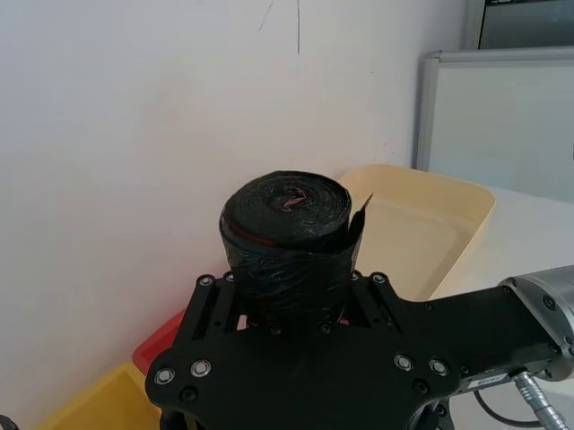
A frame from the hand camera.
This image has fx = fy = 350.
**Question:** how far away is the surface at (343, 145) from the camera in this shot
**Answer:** The camera is 67.9 centimetres from the surface at (343, 145).

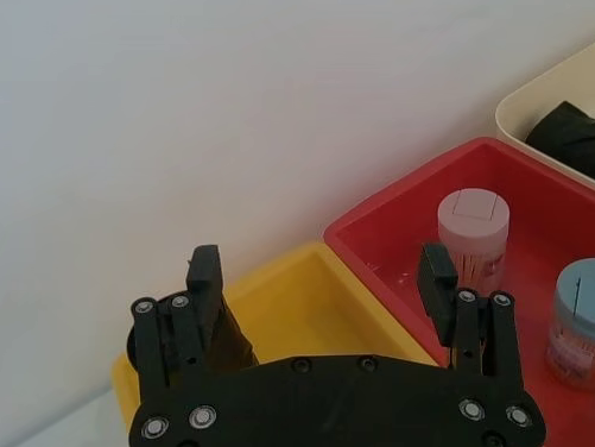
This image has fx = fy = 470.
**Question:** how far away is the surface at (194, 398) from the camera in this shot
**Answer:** The camera is 11.0 centimetres from the surface at (194, 398).

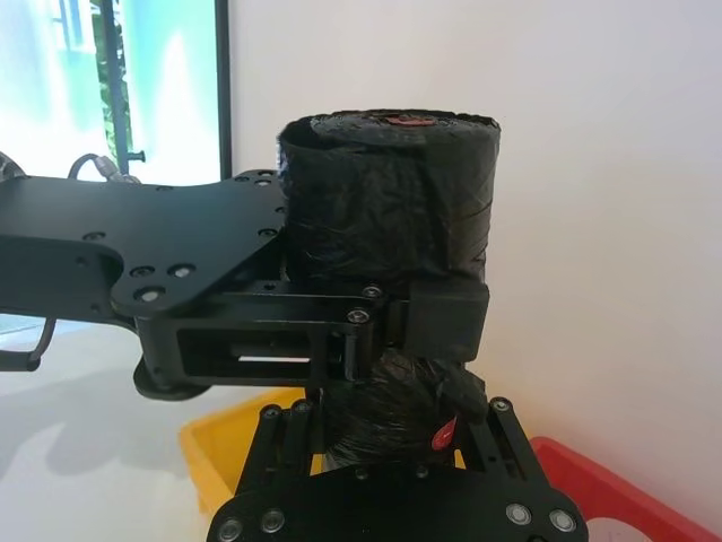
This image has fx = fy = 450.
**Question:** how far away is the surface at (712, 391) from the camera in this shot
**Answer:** The camera is 29.7 centimetres from the surface at (712, 391).

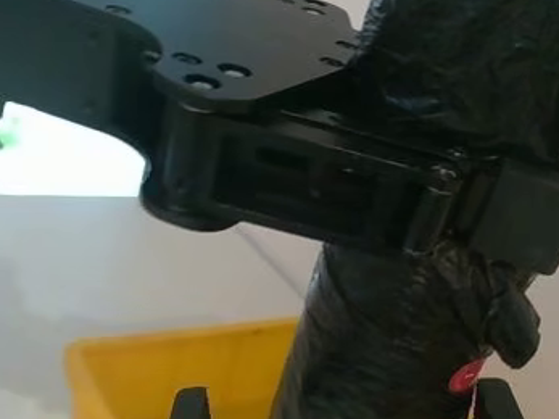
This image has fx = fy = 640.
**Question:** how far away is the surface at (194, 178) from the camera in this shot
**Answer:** The camera is 11.1 centimetres from the surface at (194, 178).

